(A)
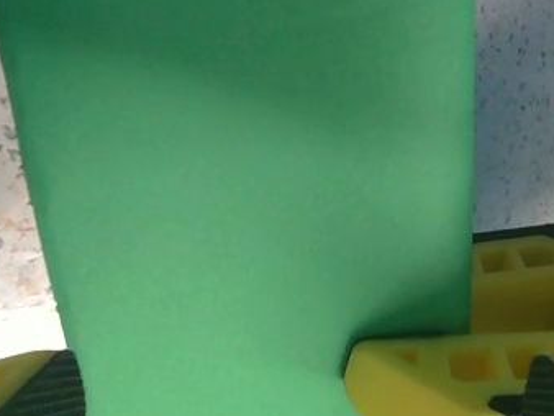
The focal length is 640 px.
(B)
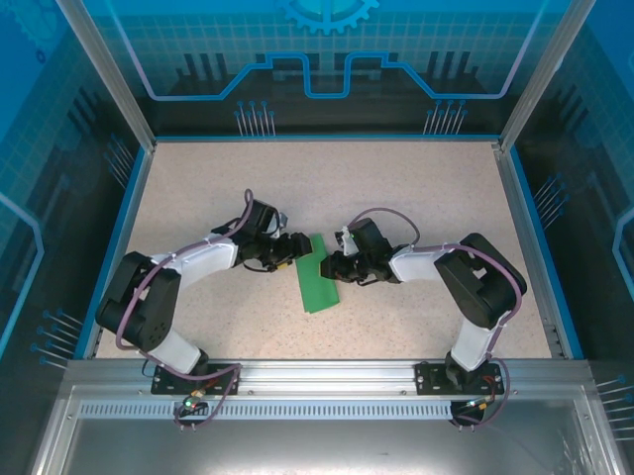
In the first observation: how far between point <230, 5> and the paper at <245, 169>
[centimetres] 3.3
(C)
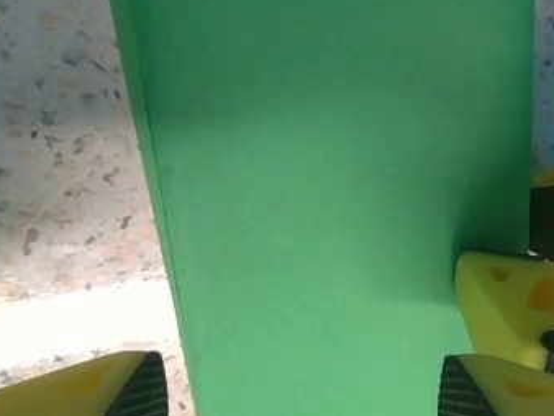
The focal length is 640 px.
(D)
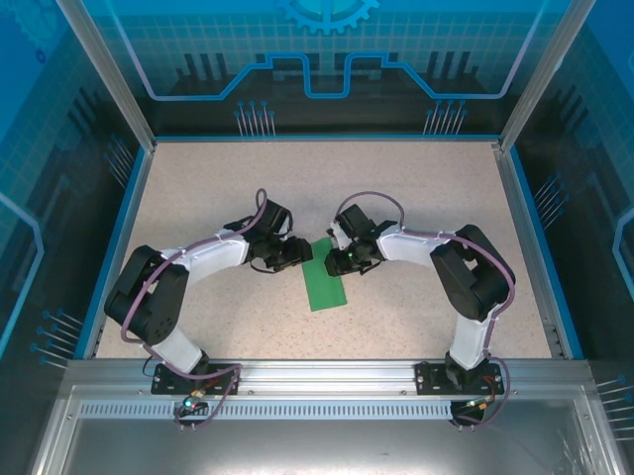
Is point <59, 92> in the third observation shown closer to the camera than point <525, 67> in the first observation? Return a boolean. True
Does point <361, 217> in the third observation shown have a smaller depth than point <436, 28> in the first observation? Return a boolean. False
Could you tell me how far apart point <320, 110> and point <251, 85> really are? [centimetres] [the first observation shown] 1.6
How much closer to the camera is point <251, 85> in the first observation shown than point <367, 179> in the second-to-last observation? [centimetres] 2.1
